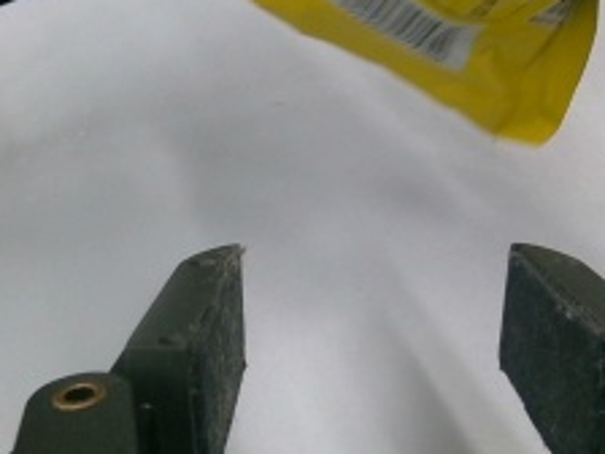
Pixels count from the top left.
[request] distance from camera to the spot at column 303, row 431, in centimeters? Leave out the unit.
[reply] 14.4
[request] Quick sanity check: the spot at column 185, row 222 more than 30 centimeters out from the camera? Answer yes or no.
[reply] no
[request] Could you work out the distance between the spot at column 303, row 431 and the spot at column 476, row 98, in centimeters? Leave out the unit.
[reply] 9.5
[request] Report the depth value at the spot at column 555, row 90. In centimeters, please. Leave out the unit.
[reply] 14.4
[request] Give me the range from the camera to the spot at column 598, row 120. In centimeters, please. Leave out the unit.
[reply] 19.1
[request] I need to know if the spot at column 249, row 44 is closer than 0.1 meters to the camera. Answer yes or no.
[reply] no
